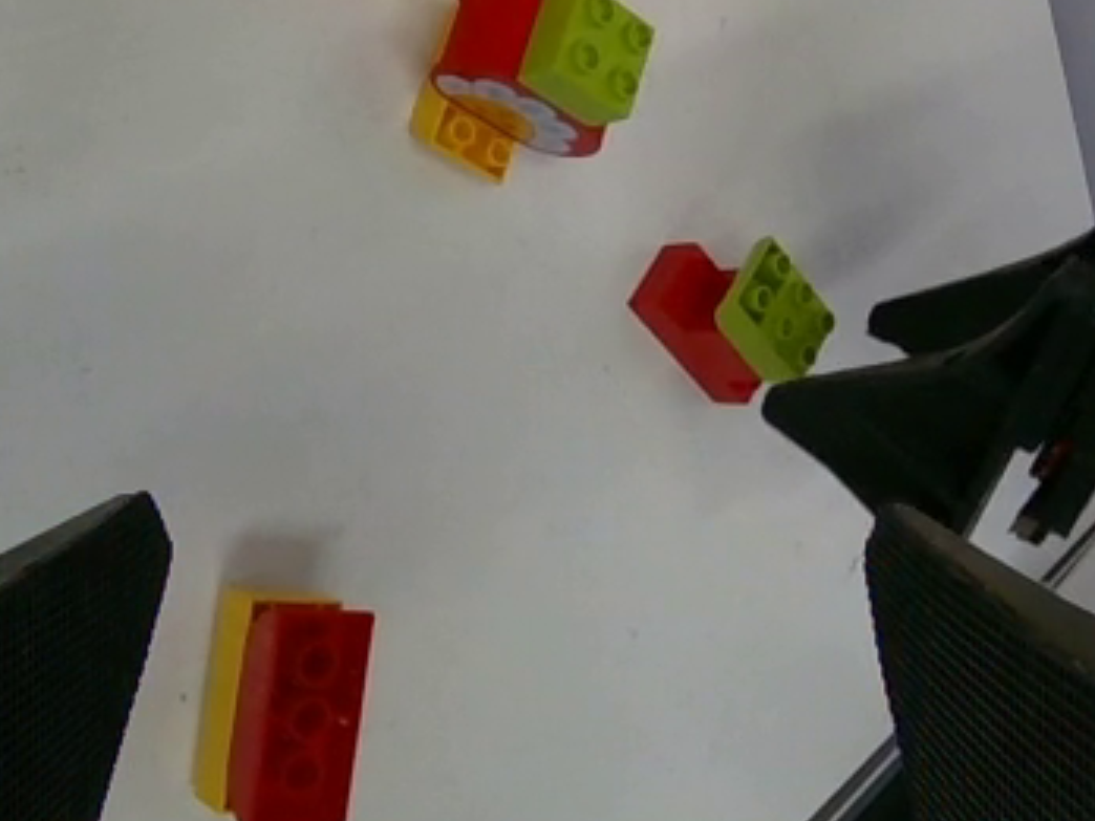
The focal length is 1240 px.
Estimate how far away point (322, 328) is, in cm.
39.9
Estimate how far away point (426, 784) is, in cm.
42.8
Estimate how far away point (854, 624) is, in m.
0.575
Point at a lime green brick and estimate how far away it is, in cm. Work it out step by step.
Location: (775, 319)
Edge pixels: (735, 348), (810, 285)
Size in the image = √((810 - 735)² + (348 - 285)²) = 98 px
Real size ≈ 3.7 cm
Distance from the camera = focal length × real size / size in the image = 1240 × 3.7 / 98 = 46.8 cm
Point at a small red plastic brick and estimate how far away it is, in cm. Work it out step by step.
Location: (294, 743)
Edge pixels: (238, 713), (356, 728)
Size in the image = √((356 - 238)² + (728 - 713)²) = 119 px
Real size ≈ 3.5 cm
Distance from the camera = focal length × real size / size in the image = 1240 × 3.5 / 119 = 36.5 cm
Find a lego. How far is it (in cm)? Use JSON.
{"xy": [237, 602], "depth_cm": 37.4}
